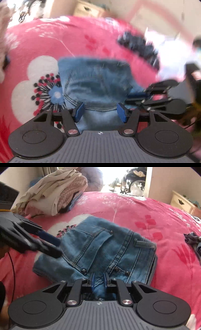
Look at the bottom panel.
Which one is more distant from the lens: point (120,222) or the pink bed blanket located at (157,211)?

pink bed blanket located at (157,211)

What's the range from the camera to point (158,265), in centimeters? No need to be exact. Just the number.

20

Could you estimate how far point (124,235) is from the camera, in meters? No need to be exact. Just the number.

0.21

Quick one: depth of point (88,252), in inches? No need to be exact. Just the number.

7

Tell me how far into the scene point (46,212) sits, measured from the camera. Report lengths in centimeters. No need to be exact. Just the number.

30

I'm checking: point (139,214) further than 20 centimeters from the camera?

yes

